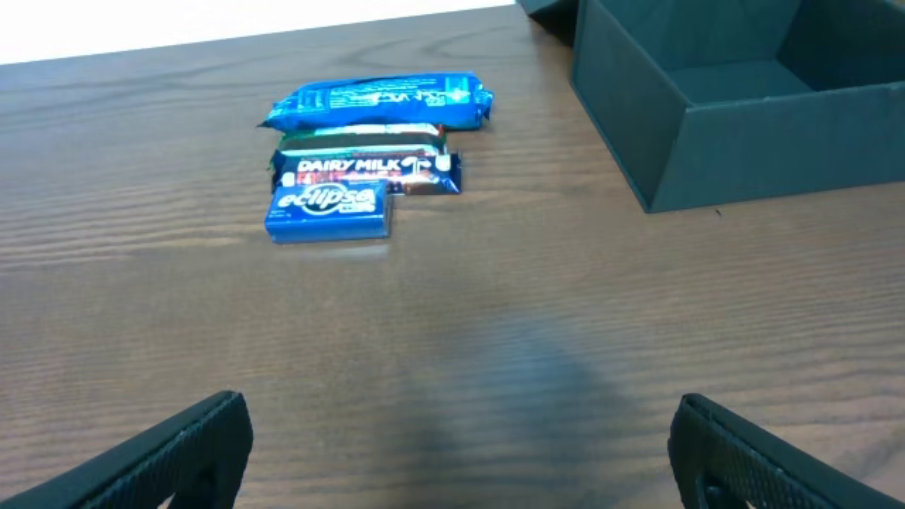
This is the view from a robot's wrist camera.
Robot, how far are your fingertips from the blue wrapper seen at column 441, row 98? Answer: 0.299m.
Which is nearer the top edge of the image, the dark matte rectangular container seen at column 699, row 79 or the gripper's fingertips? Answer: The dark matte rectangular container seen at column 699, row 79.
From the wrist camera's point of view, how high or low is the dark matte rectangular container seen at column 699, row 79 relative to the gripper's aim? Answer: Up by 0.033m.
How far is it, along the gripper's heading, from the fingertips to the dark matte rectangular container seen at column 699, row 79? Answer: 0.364m.
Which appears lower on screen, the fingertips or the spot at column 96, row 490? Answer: The spot at column 96, row 490.
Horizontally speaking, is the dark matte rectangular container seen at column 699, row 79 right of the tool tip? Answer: Yep.
